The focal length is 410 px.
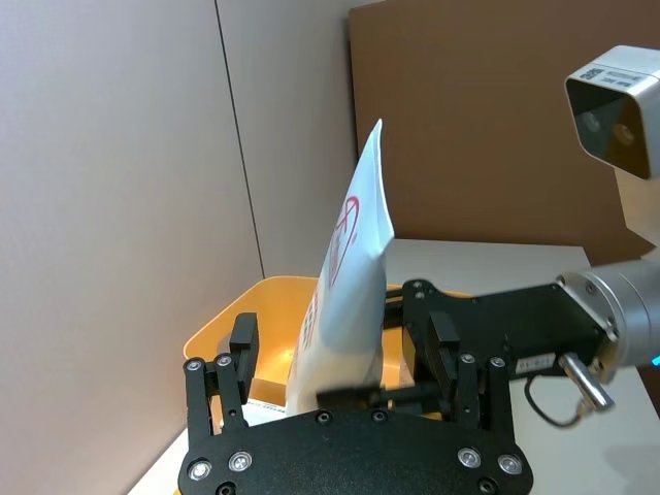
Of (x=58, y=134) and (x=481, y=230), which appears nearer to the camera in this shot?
(x=58, y=134)

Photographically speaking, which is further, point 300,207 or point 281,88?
point 300,207

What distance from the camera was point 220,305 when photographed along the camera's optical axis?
1.775ft

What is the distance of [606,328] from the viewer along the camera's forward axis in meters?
0.203

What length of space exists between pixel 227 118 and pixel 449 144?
53.5 centimetres

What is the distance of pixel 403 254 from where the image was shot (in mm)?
917

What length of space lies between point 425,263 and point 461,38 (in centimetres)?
45.6

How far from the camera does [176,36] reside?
0.441m

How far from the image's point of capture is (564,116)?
77.1cm

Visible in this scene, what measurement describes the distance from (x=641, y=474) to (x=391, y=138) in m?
0.742

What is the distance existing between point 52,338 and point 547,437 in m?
0.493

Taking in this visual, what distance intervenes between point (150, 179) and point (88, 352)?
0.178m

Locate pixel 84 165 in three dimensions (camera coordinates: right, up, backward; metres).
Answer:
(-0.214, 0.073, -0.351)

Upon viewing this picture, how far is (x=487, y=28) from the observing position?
77.2cm

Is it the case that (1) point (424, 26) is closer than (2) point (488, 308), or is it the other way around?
(2) point (488, 308)

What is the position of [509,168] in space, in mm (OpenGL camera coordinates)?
(380, 170, -849)

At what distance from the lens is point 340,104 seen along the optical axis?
891 millimetres

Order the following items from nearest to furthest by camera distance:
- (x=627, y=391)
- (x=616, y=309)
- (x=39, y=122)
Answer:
(x=616, y=309), (x=39, y=122), (x=627, y=391)

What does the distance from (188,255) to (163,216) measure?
6.0cm

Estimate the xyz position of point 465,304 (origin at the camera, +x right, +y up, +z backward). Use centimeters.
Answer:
(7.6, -3.1, -22.5)

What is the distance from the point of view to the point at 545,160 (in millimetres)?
814

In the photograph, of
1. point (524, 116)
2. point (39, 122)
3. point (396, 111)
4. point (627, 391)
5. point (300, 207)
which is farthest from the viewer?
point (396, 111)

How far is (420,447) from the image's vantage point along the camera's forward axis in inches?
4.67
